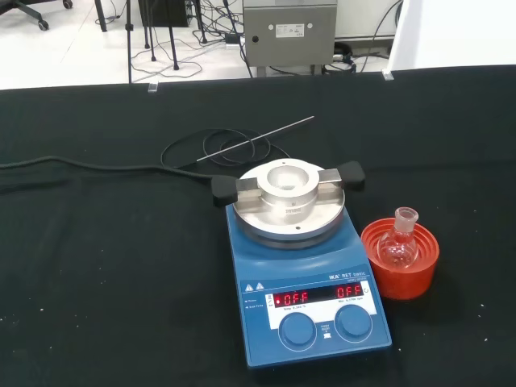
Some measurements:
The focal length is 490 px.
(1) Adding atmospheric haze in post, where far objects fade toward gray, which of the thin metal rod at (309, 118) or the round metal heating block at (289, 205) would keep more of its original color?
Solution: the round metal heating block
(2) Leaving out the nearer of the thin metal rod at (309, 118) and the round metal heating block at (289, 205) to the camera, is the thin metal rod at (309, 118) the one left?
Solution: yes
